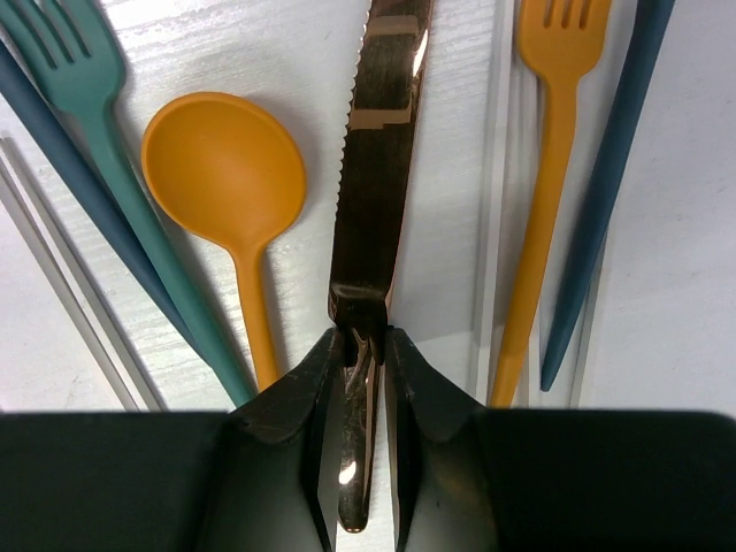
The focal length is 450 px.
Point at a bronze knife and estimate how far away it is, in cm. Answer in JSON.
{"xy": [378, 174], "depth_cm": 12.3}
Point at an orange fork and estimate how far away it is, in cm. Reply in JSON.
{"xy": [564, 46], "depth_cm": 10.8}
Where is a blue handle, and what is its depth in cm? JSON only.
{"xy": [610, 174], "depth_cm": 12.2}
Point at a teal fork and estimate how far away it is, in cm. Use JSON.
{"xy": [69, 69], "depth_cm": 11.2}
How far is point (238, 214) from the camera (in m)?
0.124
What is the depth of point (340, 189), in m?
0.125
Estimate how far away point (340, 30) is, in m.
0.111
